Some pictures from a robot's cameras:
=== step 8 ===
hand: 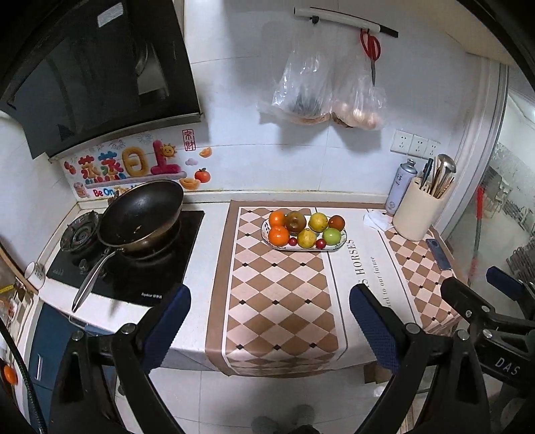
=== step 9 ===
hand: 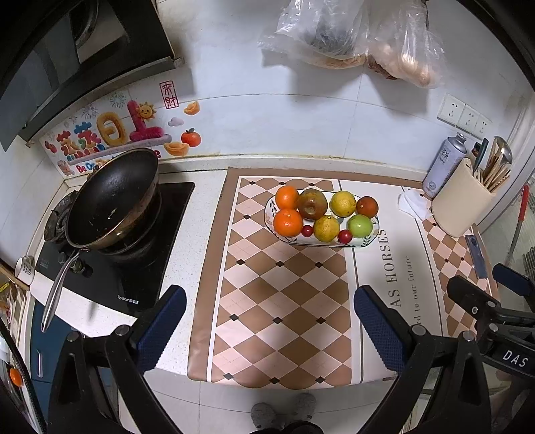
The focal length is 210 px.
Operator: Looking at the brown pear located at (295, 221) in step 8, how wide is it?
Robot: I'd put it at 2.5 in.
